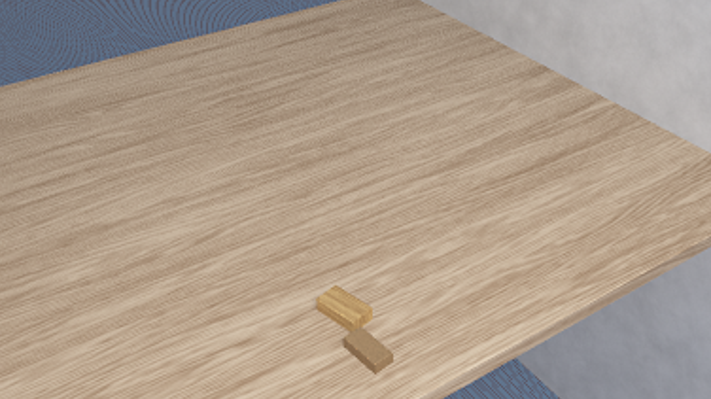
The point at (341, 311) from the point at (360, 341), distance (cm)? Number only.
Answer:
5.7
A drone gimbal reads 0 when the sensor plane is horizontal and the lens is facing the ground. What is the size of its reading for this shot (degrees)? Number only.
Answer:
54
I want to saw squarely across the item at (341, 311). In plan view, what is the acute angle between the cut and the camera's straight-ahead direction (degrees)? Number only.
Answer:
44
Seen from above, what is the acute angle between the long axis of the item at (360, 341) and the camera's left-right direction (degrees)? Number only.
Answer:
51
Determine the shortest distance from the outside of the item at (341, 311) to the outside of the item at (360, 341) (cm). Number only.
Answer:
0.9
